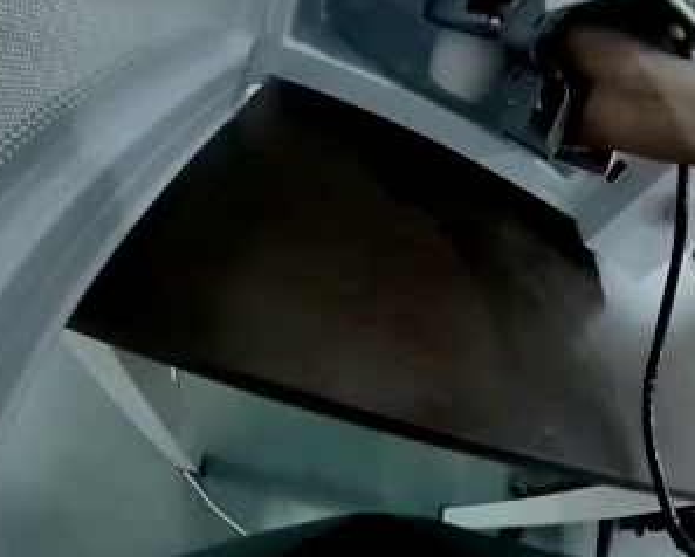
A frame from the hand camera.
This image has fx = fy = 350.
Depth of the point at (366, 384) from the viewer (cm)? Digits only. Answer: 16.2
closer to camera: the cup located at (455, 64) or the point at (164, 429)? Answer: cup located at (455, 64)
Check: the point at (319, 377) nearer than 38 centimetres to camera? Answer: Yes
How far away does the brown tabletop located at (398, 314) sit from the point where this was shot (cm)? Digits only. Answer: 19.4
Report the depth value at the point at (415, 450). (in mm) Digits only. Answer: 850
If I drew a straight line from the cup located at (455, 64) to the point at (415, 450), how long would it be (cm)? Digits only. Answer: 86.0
